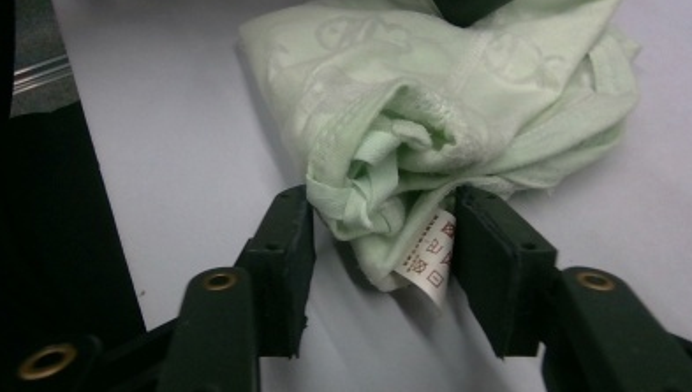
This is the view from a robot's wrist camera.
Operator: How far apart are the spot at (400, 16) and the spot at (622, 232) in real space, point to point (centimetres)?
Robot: Straight line: 9.8 centimetres.
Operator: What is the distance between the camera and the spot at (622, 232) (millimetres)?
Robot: The camera is 113 millimetres from the spot at (622, 232).
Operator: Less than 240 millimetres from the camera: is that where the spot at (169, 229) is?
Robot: yes
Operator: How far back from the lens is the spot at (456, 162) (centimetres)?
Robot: Looks like 8.6 centimetres.
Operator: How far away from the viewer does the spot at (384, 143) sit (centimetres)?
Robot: It's 8.4 centimetres away.
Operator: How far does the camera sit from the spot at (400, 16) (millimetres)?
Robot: The depth is 128 millimetres.
